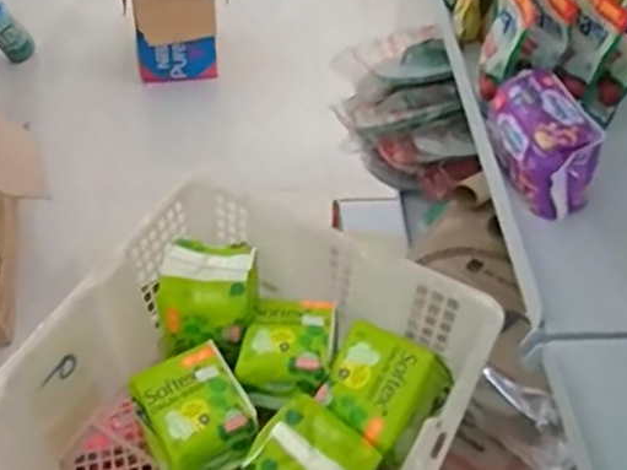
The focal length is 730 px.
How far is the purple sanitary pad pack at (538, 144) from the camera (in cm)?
67.9
